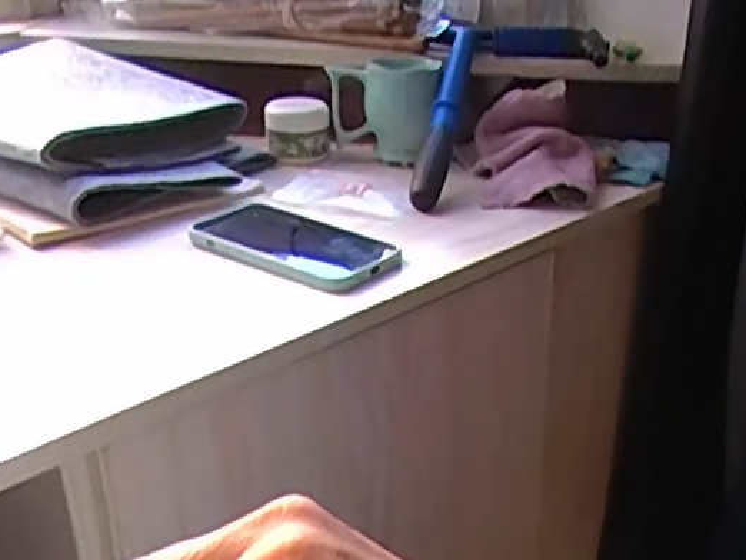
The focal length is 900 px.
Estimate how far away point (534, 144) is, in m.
0.81
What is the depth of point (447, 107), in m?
0.84
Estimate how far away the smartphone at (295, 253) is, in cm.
69.0
